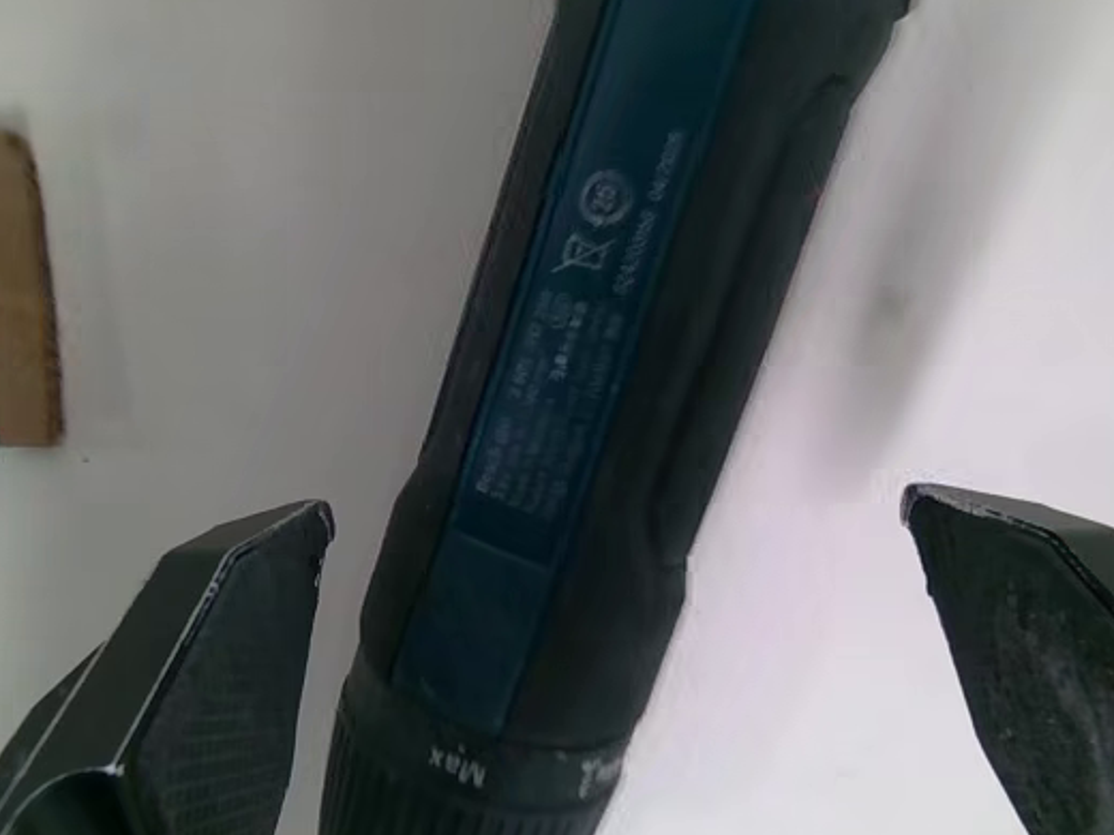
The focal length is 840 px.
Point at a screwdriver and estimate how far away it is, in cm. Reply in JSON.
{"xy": [583, 384], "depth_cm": 8.7}
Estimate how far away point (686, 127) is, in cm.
8.1
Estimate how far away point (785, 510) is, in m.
0.112
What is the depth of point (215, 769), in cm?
7.0
